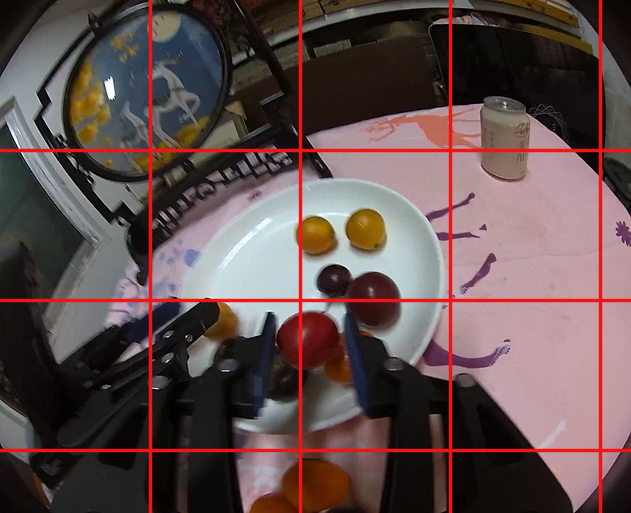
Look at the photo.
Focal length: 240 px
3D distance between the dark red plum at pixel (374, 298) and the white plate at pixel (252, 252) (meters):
0.17
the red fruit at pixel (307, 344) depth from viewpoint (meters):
0.12
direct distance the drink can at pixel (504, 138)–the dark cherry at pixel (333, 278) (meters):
0.24
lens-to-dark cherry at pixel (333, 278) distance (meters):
0.19
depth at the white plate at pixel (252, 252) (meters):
0.28
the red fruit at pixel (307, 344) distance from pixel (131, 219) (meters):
0.43
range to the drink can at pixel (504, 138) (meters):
0.17
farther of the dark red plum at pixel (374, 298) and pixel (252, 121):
pixel (252, 121)
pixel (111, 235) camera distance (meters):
0.95
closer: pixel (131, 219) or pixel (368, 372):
pixel (368, 372)
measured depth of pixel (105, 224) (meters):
0.92
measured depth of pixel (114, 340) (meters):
0.13
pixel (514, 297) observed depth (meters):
0.14
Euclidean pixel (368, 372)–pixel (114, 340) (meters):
0.17
